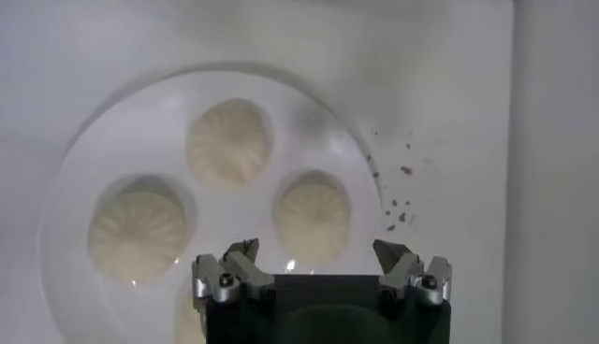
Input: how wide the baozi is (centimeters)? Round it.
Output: 9 centimeters
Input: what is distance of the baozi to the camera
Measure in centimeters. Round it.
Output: 34 centimeters
